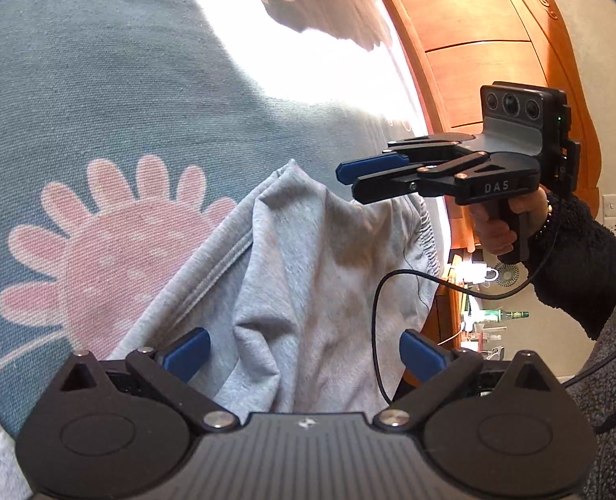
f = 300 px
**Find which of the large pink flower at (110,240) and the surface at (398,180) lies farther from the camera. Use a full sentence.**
When the large pink flower at (110,240) and the surface at (398,180) are compared by camera distance, the farther is the surface at (398,180).

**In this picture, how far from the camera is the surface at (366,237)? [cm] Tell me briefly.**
The depth of the surface at (366,237) is 30.1 cm.

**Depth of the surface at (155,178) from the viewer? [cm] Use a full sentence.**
From where the picture was taken, the surface at (155,178) is about 14.1 cm away.

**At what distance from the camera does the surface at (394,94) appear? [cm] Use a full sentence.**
The surface at (394,94) appears at a camera distance of 59.2 cm.

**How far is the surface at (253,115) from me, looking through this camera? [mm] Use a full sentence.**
The surface at (253,115) appears at a camera distance of 209 mm.

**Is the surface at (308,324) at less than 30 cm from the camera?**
Yes.

